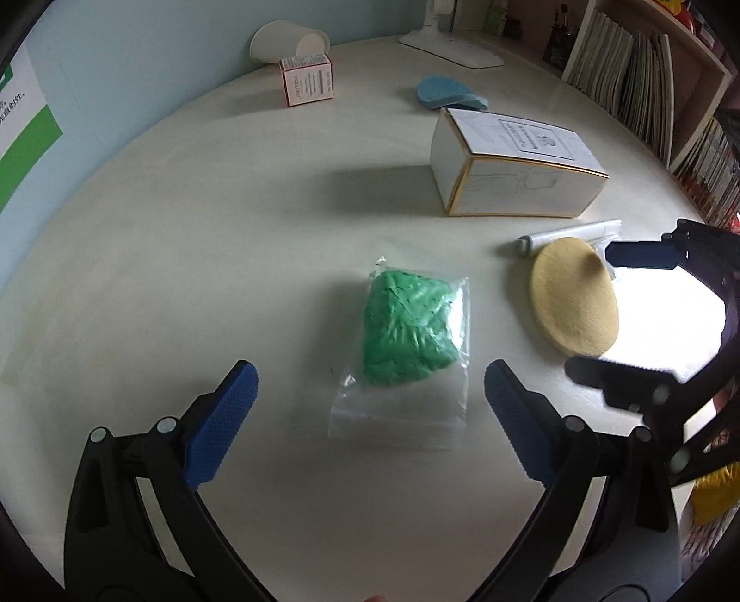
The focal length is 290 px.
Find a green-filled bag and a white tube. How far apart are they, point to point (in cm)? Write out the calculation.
Green-filled bag: at (407, 334), depth ≈ 11.9 cm
White tube: at (569, 234), depth ≈ 15.5 cm
Difference in the image plane ≈ 13.0 cm
Depth difference = 15.5 - 11.9 = 3.6 cm
Straight-line distance = √(difference in the image plane² + depth difference²) = √(13.0² + 3.6²) = 13.5 cm
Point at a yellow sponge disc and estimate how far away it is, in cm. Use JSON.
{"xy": [574, 296], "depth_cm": 13.3}
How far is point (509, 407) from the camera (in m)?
0.085
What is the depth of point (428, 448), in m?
0.110
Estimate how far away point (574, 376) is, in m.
0.103
